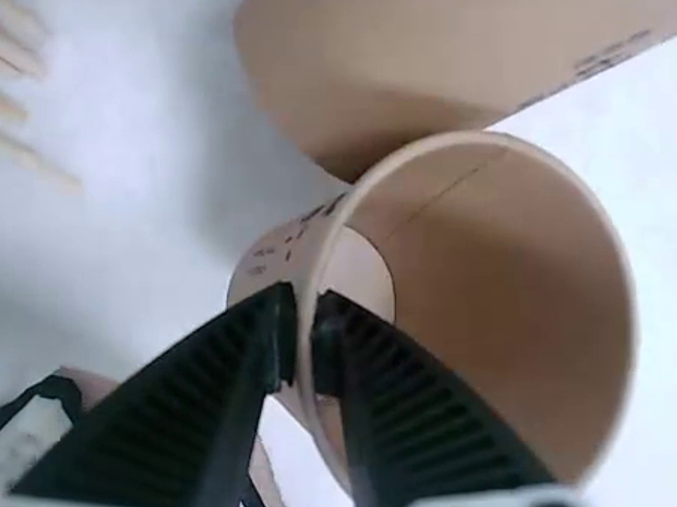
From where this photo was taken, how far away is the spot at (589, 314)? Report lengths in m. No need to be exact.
0.17 m

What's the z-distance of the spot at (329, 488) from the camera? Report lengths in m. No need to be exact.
0.27 m

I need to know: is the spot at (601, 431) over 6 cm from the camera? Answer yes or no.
Yes

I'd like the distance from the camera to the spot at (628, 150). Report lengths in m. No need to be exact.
0.20 m

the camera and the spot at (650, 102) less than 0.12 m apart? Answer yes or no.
No

